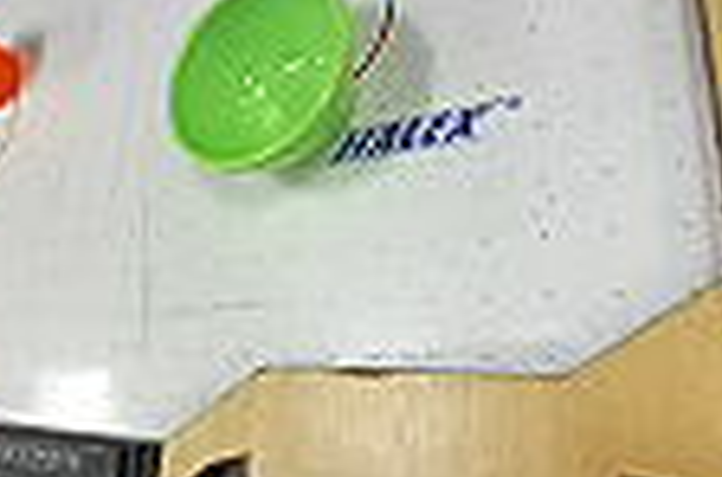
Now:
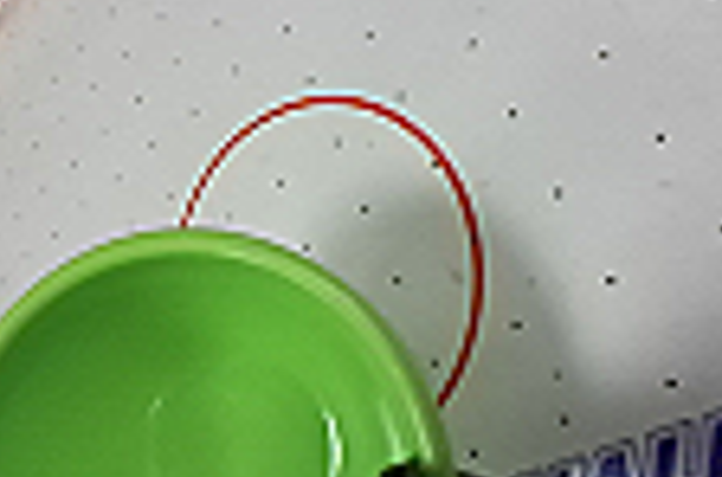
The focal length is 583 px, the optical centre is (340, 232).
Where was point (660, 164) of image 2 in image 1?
[470, 10]
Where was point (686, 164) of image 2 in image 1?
[479, 12]
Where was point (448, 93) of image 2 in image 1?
out of view
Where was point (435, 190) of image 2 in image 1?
out of view
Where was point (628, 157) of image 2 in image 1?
[461, 4]
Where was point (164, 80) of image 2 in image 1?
out of view
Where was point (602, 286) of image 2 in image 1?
[425, 56]
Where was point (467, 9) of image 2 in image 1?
out of view
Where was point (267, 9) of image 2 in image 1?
out of view
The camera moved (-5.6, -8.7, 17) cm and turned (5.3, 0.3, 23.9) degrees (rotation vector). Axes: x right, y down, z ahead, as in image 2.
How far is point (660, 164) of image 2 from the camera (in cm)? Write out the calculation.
In image 1: (470, 10)
Lens distortion: small
Corrected for the turn = (470, 10) rotated by (-5.3, -0.3, -23.9) degrees = (376, 37)
Shift in x = 376 - 660 = -284 px
Pixels from centre = 376 - 340 = 36 px
Depth = (focal length * move right - pixels from centre * move ahead) / shift = (583 * (-5.6) - 36 * 17) / (-284) = (-3264.8 - 612) / (-284) = -3876.8 / (-284) = 13.7 cm
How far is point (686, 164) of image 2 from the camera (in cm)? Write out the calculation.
In image 1: (479, 12)
Lens distortion: small
Corrected for the turn = (479, 12) rotated by (-5.3, -0.3, -23.9) degrees = (385, 35)
Shift in x = 385 - 686 = -301 px
Pixels from centre = 385 - 340 = 45 px
Depth = (focal length * move right - pixels from centre * move ahead) / shift = (583 * (-5.6) - 45 * 17) / (-301) = (-3264.8 - 765) / (-301) = -4029.8 / (-301) = 13.4 cm
